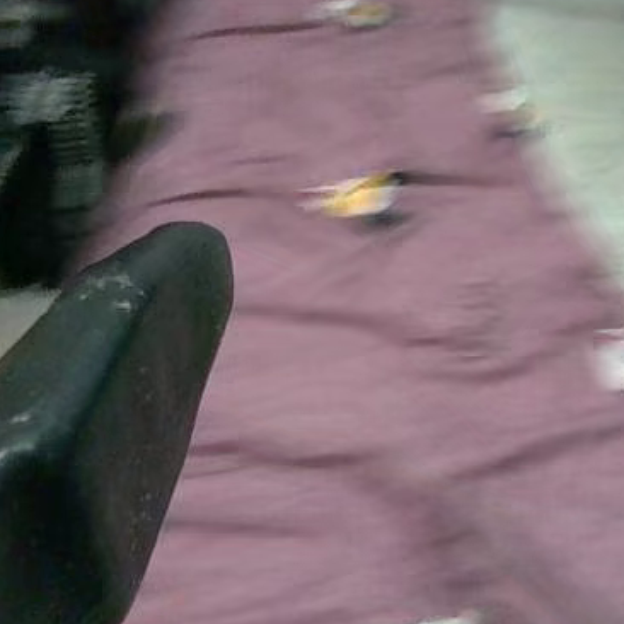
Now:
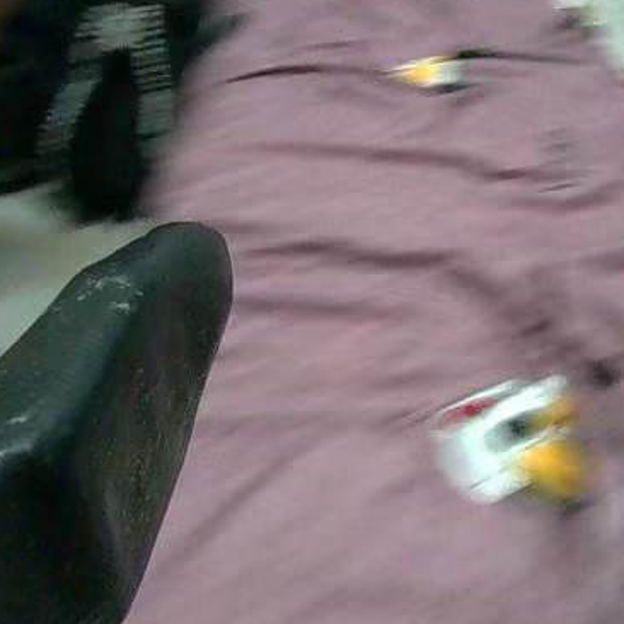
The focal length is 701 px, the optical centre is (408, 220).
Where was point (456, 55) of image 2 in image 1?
[385, 177]
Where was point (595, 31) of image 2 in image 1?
[528, 139]
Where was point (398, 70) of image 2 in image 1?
[325, 197]
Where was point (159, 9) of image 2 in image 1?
[83, 80]
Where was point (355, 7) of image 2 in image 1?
[288, 107]
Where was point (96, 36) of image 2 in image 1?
[13, 107]
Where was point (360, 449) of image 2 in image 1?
out of view
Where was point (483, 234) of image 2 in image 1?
[401, 424]
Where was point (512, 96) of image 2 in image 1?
[440, 232]
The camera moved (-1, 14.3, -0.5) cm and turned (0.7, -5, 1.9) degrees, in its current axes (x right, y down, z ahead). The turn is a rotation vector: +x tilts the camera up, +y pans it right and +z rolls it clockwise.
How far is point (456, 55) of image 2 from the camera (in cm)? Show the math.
In image 1: (385, 177)
Lens distortion: small
Without the rotation = (385, 177) rotated by (-0.7, 5, -1.9) degrees = (445, 185)
Shift in y = 185 - 55 = 130 px
Pixels from centre = 185 - 220 = -35 px
Depth = (focal length · move down - pixels from centre · move ahead) / shift = (701 · 14.3 - (-35) · (-0.5)) / 130 = (10024.3 - 17.5) / 130 = 10006.8 / 130 = 77.0 cm
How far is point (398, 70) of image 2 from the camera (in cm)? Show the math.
In image 1: (325, 197)
Lens distortion: small
Without the rotation = (325, 197) rotated by (-0.7, 5, -1.9) degrees = (386, 207)
Shift in y = 207 - 70 = 137 px
Pixels from centre = 207 - 220 = -13 px
Depth = (focal length · move down - pixels from centre · move ahead) / shift = (701 · 14.3 - (-13) · (-0.5)) / 137 = (10024.3 - 6.5) / 137 = 10017.8 / 137 = 73.1 cm
